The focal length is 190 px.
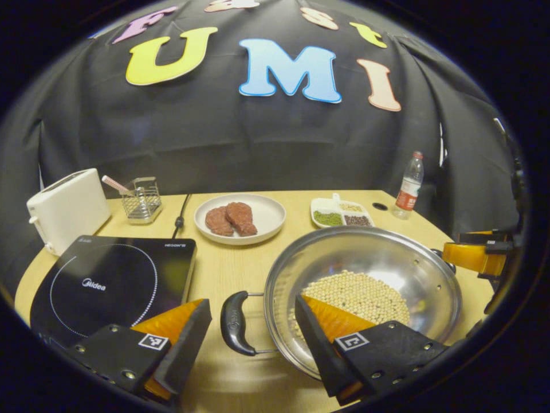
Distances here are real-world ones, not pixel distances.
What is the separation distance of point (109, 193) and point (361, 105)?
1.071 metres

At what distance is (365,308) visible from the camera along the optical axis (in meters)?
0.207

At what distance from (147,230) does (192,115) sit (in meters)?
0.422

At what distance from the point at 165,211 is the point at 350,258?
0.487m

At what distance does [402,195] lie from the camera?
0.465 metres

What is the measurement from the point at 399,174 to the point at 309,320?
0.874 metres

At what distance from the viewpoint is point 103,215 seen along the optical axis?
0.345m

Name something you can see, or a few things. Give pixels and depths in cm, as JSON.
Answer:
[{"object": "induction cooktop", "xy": [110, 281], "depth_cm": 15.2}]

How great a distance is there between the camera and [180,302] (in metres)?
0.164

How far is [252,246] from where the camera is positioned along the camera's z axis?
356 mm

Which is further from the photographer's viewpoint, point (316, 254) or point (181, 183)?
point (181, 183)

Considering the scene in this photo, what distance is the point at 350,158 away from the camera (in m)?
0.649

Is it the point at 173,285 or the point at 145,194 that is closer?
the point at 173,285

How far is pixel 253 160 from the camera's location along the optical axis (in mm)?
601

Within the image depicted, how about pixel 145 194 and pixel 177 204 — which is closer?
pixel 145 194

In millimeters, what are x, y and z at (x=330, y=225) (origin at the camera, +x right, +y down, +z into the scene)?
(133, 49, 419)

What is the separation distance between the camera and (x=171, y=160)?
1.738 feet

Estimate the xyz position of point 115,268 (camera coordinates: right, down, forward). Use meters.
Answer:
(-0.231, 0.104, 0.177)
